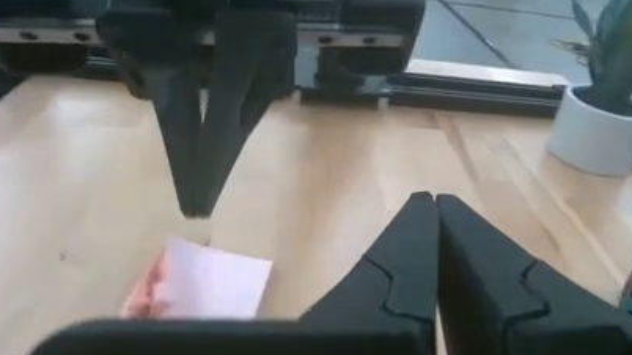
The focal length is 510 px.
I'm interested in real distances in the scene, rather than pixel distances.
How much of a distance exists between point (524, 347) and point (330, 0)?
18.3cm

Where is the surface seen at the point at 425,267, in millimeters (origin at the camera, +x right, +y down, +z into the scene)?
(16, 13, 72)

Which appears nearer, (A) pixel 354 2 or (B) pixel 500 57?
(A) pixel 354 2

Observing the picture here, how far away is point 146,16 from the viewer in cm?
19.5

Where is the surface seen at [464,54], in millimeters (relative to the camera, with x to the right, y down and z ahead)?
(983, -815, 3227)

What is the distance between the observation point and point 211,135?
0.19m

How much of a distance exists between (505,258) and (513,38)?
3963 millimetres

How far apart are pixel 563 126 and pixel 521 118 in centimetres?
9.8

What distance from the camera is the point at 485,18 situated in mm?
3961

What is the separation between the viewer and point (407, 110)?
626mm

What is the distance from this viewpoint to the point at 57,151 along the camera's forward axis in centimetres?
47.8

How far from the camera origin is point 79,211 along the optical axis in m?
0.41

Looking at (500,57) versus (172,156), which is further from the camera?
(500,57)

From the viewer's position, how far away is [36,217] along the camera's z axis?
1.319ft

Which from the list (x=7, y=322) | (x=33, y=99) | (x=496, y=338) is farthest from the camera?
(x=33, y=99)

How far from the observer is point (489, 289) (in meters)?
0.07

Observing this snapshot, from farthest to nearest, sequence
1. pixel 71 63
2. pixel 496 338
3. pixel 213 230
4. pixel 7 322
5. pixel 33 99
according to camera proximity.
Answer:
pixel 33 99 > pixel 213 230 > pixel 7 322 > pixel 71 63 > pixel 496 338

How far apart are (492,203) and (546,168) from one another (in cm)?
11.3

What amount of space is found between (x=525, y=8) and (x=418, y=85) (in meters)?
4.19

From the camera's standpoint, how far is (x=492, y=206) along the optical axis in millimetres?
463

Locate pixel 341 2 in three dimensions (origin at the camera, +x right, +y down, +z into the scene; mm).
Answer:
(11, -73, 209)

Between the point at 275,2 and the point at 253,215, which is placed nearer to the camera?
the point at 275,2

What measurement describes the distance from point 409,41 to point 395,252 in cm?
17.2
